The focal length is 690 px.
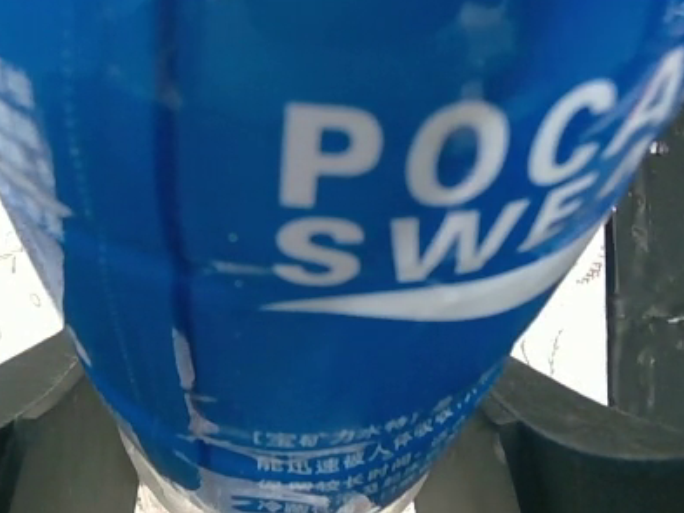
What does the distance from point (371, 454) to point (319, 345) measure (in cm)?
2.0

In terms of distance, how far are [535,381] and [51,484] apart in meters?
0.064

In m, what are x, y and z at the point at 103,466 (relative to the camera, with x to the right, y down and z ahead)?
(-0.037, 0.032, 0.103)

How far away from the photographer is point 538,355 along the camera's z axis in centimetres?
28.7

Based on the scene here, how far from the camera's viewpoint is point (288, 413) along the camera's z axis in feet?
0.217

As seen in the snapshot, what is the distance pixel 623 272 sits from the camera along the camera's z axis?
30.8 cm

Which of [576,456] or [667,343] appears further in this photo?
[667,343]

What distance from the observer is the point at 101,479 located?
10.3 centimetres

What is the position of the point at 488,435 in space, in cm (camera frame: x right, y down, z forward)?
(1.7, 2.1, 8.4)

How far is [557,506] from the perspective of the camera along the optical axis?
0.068 m

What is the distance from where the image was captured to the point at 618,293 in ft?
1.008

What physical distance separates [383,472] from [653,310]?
26.9 cm

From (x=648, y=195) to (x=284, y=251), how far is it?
11.62 inches

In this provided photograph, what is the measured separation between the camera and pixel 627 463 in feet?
0.179

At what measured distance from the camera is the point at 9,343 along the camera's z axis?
212mm

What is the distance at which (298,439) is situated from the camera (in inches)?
2.73

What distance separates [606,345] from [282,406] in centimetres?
26.9

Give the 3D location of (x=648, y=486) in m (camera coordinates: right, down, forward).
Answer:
(0.022, 0.017, 0.052)
